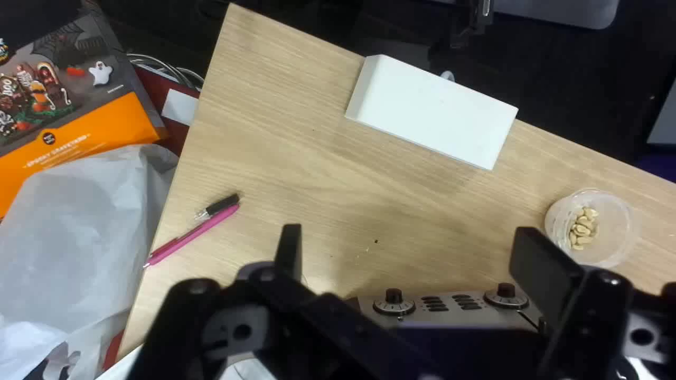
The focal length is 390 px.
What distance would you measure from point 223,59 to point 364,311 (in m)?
0.346

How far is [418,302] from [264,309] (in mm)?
394

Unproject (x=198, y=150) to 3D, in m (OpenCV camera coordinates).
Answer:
(-0.176, -0.053, 0.489)

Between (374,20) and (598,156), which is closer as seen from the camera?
(598,156)

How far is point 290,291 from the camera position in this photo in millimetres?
107

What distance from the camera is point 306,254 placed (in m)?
0.515

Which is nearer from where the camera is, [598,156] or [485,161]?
[485,161]

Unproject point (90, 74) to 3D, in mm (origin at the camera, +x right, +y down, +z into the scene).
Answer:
(-382, -182, 600)

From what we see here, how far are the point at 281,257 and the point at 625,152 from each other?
5.101 ft

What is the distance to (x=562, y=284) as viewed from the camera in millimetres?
128

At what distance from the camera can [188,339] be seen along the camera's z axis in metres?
0.087

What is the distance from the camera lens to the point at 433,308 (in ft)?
1.444

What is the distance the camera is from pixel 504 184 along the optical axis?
20.04 inches

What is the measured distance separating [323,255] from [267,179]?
125 mm

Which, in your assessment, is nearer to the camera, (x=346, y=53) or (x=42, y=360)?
(x=346, y=53)

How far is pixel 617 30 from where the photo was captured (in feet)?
4.133

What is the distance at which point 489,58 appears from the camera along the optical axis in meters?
1.248

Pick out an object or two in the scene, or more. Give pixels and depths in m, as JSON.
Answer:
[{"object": "white bag", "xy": [80, 226], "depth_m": 0.511}, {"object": "pink pen", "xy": [192, 234], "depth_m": 0.495}, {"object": "white box", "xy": [433, 114], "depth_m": 0.431}]
